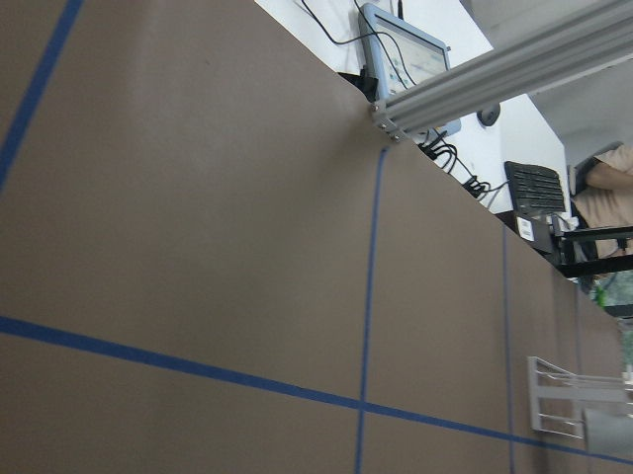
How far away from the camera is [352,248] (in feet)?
1.86

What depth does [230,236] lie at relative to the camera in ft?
1.44

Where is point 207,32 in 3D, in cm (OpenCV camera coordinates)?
(-11.0, -20.9, 46.2)

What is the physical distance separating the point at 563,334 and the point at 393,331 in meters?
0.66

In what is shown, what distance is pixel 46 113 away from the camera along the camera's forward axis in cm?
34.0

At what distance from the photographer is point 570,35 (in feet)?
1.54

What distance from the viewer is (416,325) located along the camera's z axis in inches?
25.12

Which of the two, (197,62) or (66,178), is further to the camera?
(197,62)

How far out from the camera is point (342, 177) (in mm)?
577

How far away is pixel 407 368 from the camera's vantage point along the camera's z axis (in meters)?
0.60

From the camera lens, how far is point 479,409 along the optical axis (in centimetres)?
71.9

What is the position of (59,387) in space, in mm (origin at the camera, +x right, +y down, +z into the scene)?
(-176, 101, 314)

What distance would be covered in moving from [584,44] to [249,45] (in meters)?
0.35

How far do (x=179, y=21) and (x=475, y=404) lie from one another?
0.66m

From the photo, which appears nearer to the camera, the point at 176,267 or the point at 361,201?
the point at 176,267

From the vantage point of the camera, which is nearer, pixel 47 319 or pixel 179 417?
pixel 47 319

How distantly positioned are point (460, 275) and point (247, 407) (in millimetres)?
458

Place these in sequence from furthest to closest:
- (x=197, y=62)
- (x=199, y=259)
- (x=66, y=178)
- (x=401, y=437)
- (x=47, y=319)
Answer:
(x=401, y=437) > (x=197, y=62) > (x=199, y=259) > (x=66, y=178) > (x=47, y=319)

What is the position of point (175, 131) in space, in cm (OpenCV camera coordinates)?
(-12.8, -9.8, 41.6)

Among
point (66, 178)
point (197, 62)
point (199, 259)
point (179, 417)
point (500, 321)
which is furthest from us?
point (500, 321)

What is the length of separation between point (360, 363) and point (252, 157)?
0.27m

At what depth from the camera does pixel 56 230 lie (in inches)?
13.03

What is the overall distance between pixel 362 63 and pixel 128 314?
0.65 metres
